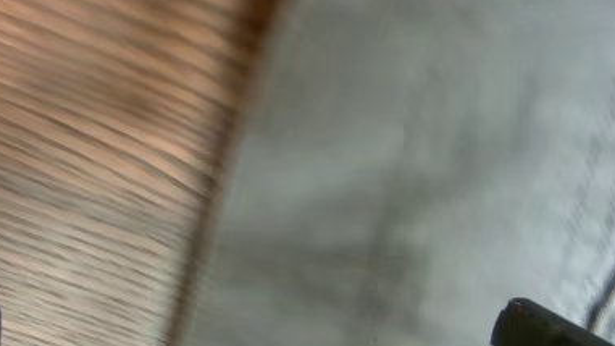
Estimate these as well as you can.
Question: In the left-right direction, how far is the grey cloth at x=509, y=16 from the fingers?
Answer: right: 6.8cm

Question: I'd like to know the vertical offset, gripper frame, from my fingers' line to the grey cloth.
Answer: up: 3.9cm

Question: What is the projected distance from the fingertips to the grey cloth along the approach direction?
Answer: about 6.5cm

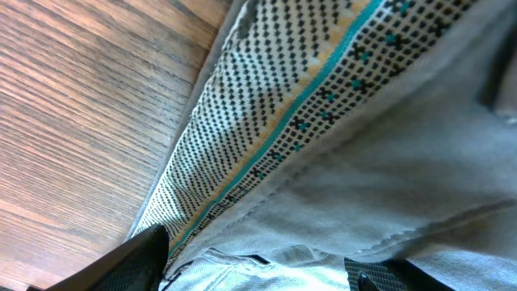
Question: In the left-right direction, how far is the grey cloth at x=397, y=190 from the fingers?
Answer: right: 3.8cm

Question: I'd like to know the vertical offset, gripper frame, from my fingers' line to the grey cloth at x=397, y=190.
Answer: up: 3.0cm

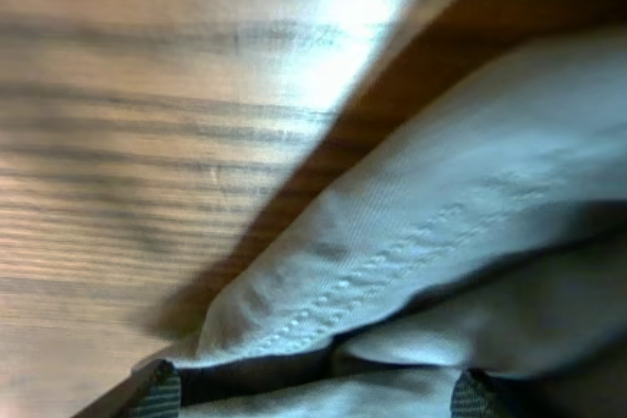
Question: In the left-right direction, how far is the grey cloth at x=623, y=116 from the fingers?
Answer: right: 3.5cm

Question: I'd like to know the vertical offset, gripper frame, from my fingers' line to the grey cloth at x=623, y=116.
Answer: up: 6.0cm

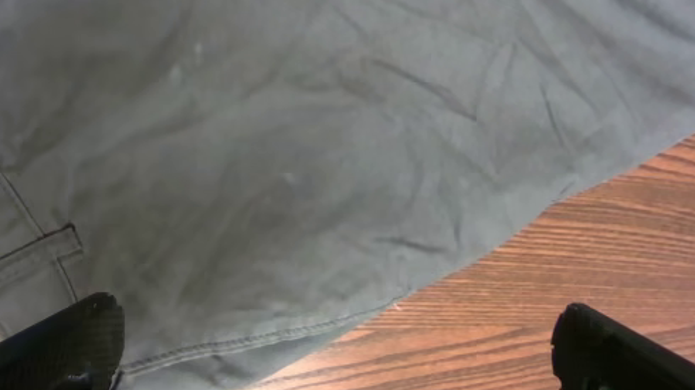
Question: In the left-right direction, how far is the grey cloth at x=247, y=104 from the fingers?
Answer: left: 4.3cm

